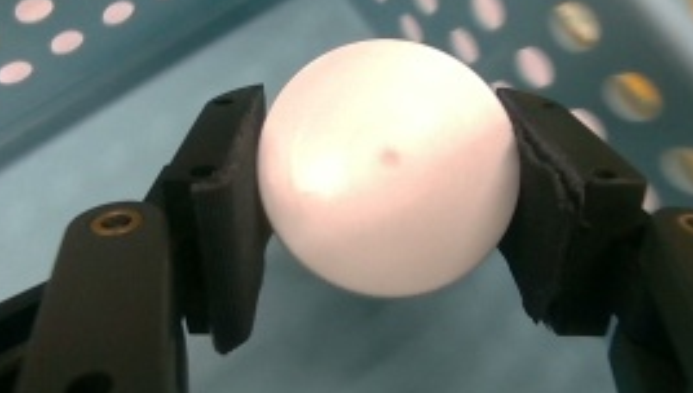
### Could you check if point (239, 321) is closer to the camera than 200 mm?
yes

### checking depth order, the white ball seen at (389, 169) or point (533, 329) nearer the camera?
the white ball seen at (389, 169)

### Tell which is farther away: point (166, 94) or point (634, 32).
point (166, 94)

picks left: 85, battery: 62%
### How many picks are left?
85 picks

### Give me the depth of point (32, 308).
71 mm

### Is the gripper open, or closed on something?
The gripper is closed on an object, with its fingers held apart by it.

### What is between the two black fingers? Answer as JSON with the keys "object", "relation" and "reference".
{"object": "white ball", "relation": "between", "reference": "two black gripper fingers"}

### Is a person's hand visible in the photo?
No, there is no person's hand in view.

